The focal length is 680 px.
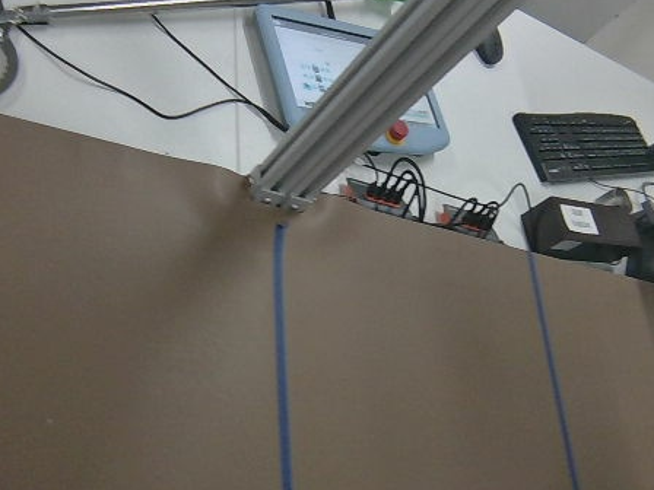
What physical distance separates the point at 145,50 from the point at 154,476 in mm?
547

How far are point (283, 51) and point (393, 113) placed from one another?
40.9 centimetres

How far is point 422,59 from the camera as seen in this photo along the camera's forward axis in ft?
1.771

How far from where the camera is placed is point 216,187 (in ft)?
2.276

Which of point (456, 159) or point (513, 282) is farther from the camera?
point (456, 159)

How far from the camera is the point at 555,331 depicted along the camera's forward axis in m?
0.888

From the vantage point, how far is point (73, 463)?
0.509 m

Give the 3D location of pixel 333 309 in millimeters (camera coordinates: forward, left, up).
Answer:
(704, -7, -68)

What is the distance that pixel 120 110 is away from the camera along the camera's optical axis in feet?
2.658

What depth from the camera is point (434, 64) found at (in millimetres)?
547

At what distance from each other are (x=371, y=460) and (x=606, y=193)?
85.7 cm

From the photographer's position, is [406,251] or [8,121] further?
[406,251]

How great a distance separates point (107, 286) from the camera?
58.6cm

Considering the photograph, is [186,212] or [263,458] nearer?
[263,458]

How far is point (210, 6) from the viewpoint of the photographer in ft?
3.112

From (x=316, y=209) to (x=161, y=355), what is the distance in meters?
0.251

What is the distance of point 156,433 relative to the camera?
55.1 cm

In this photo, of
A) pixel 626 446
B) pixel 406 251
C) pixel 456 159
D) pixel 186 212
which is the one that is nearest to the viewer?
pixel 186 212

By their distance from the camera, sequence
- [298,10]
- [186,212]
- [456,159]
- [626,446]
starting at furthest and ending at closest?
1. [456,159]
2. [298,10]
3. [626,446]
4. [186,212]

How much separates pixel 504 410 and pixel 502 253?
22.4 centimetres

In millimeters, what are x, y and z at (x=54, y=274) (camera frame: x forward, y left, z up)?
(567, 223, -25)

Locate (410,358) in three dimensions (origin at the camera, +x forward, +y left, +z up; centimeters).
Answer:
(73.2, -9.2, -12.4)

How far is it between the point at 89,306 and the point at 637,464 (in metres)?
0.713
